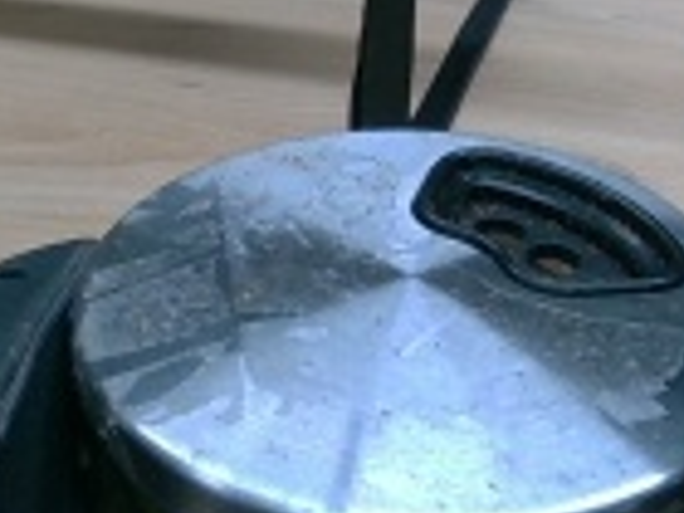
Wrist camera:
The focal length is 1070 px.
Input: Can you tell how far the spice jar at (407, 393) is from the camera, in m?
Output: 0.07
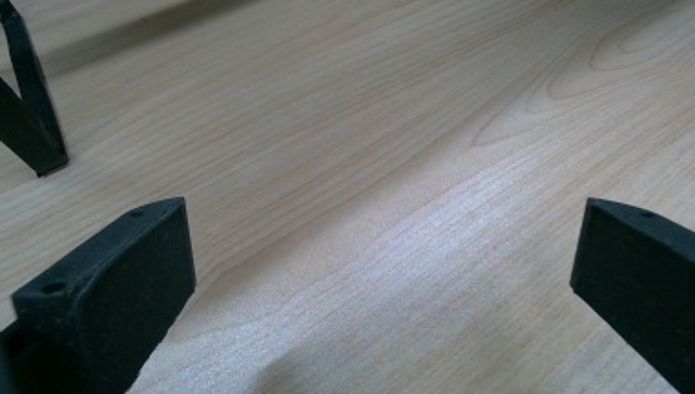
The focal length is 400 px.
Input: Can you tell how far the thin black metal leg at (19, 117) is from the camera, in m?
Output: 0.15
